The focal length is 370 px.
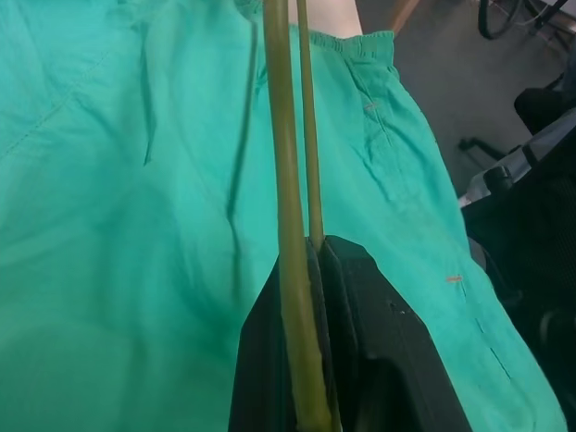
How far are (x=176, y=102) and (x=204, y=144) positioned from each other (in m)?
0.025

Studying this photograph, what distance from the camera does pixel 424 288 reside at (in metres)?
0.179

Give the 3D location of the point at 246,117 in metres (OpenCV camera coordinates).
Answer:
(-0.022, -0.053, 0.195)

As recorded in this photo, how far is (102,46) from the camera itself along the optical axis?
0.586 ft

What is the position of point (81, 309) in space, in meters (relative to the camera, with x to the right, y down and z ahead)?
(-0.069, 0.031, 0.121)

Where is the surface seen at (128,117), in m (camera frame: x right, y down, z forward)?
(-0.070, -0.043, 0.160)

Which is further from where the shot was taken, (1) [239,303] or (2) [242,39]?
(2) [242,39]

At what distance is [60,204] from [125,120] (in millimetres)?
48

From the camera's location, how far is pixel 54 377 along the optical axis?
0.109 meters

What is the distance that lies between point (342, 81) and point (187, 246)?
178mm

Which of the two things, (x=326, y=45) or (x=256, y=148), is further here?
(x=326, y=45)

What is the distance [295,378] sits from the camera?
0.060 meters

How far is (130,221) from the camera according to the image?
0.455ft

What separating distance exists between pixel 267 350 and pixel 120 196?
104mm

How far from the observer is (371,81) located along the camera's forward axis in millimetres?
269

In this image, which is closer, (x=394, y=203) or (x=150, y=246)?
(x=150, y=246)

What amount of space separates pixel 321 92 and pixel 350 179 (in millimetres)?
68

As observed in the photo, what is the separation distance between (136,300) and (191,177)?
55 mm

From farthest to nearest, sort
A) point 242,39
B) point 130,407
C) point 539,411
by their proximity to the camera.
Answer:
point 242,39 → point 539,411 → point 130,407

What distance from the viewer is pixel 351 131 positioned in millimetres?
248

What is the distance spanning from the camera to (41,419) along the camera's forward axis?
0.104 metres

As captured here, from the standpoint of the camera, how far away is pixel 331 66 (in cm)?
25.8

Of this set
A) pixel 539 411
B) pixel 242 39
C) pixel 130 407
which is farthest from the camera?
pixel 242 39
